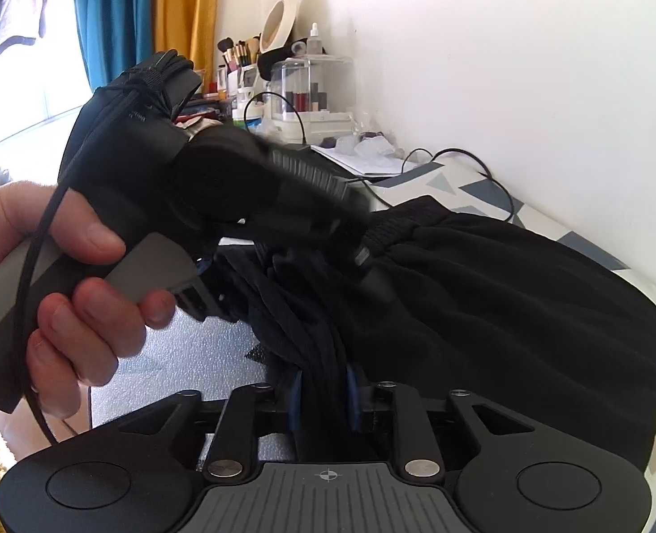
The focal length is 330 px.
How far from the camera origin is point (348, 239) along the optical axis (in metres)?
0.158

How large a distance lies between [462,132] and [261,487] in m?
0.643

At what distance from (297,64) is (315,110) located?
0.132m

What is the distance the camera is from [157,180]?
0.123 m

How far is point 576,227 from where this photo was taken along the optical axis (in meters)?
0.407

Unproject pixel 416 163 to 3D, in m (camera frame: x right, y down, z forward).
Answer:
(0.177, -0.208, 0.642)

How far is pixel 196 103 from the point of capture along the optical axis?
1015 mm

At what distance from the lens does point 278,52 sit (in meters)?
0.773

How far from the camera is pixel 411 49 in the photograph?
58.5 cm

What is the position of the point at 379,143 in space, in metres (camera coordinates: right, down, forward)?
(0.106, -0.255, 0.664)

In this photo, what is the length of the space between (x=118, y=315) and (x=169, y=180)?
2.30 inches

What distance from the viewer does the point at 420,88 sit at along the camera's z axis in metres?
0.610

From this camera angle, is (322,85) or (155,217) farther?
(322,85)

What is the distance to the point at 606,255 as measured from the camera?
350 mm

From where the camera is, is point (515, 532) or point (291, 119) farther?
point (291, 119)

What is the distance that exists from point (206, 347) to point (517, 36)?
0.601m

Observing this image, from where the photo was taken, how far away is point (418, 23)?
54.1 cm

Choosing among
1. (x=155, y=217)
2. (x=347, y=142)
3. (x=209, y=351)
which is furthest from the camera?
(x=347, y=142)

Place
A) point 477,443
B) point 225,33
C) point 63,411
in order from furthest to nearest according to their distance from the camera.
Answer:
1. point 225,33
2. point 63,411
3. point 477,443

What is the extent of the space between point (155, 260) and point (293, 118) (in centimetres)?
73.1

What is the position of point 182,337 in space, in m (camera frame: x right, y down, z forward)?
(-0.119, 0.056, 0.255)

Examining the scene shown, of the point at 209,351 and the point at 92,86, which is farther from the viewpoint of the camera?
the point at 92,86
